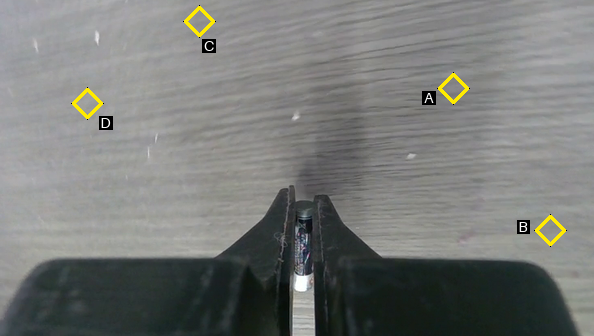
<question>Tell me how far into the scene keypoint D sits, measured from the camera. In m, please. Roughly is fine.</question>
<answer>0.17 m.</answer>
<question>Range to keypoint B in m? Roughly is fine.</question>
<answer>0.14 m.</answer>
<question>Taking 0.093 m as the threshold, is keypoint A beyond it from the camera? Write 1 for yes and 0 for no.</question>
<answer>1</answer>
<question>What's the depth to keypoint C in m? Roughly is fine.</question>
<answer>0.14 m.</answer>
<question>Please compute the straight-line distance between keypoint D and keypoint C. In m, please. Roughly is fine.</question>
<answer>0.07 m.</answer>
